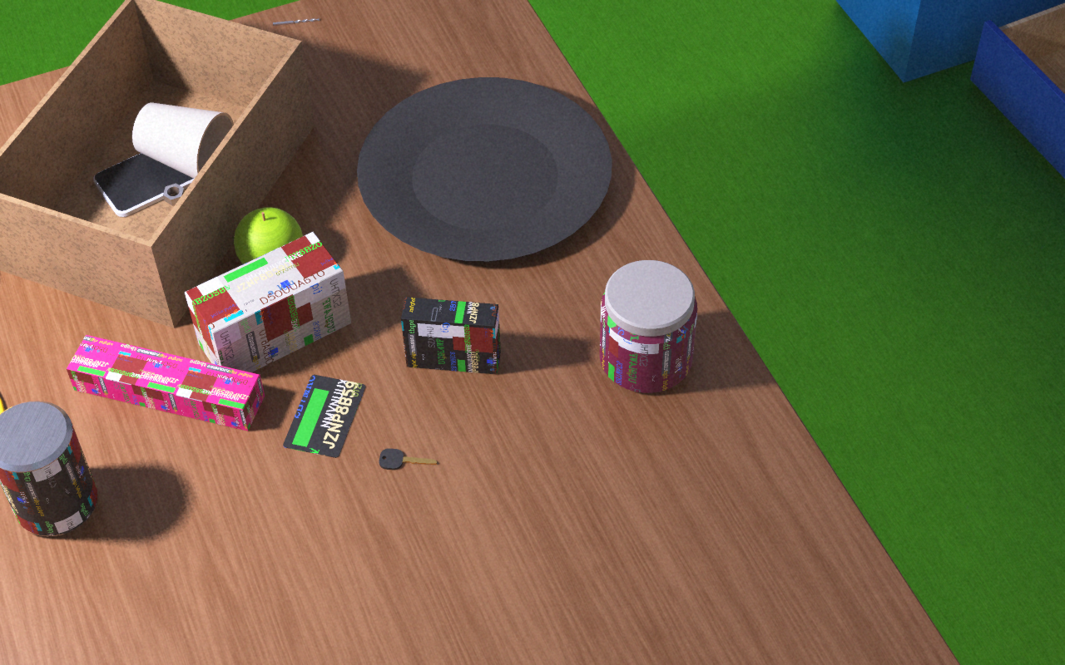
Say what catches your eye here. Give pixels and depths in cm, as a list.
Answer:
- key (398,459): 156.5 cm

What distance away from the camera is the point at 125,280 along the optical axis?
163.7 centimetres

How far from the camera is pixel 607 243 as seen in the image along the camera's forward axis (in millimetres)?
1729

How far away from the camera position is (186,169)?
68.48 inches

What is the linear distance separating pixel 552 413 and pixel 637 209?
27.1cm

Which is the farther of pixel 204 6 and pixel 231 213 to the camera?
pixel 204 6

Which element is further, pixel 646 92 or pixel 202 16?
pixel 646 92

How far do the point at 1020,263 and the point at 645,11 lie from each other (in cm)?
80.3

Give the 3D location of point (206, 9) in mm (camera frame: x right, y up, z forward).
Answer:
(-570, 566, 3007)

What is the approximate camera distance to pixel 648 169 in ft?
9.022

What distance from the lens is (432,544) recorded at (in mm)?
1512

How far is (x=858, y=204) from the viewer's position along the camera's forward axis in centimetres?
269.6

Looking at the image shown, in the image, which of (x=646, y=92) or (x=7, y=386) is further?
(x=646, y=92)

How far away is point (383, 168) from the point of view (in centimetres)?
178.0

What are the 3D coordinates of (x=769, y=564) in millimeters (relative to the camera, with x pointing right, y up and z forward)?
(206, -202, 1494)

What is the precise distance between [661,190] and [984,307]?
53.1 cm

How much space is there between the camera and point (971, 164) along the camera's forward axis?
2748 mm

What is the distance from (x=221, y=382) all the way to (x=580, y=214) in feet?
1.315
